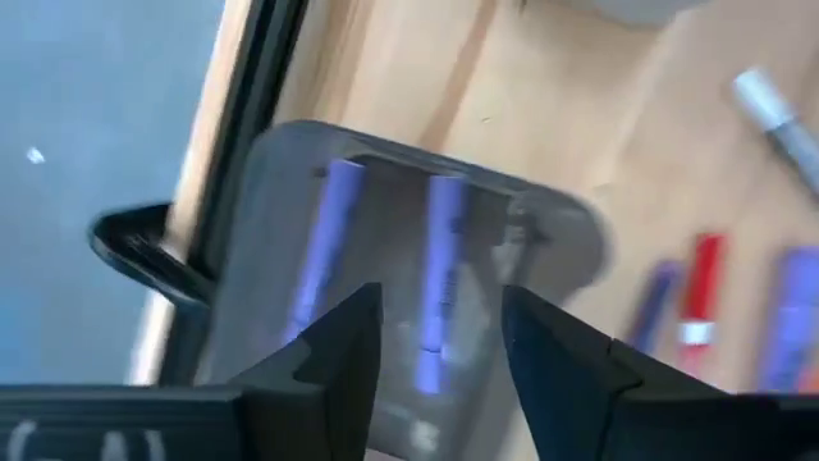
Figure out the three-component gripper-frame offset to the purple highlighter @ (x=786, y=364). No need to be exact. Answer in a sentence.

Travel 18 cm to the right, 8 cm down and 8 cm forward.

Project the fingertip-to-purple pen @ (x=448, y=186) vector onto the approach axis: how long is it? No need to be exact. Tell me briefly.

12 cm in the pointing direction.

